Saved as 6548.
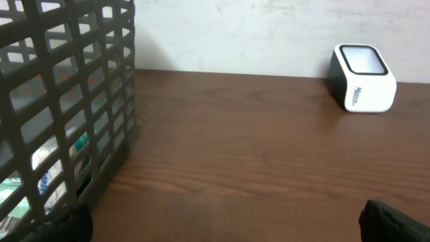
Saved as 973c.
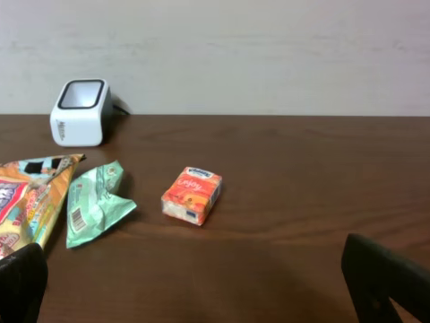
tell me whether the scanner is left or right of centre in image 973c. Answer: left
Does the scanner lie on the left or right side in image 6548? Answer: right
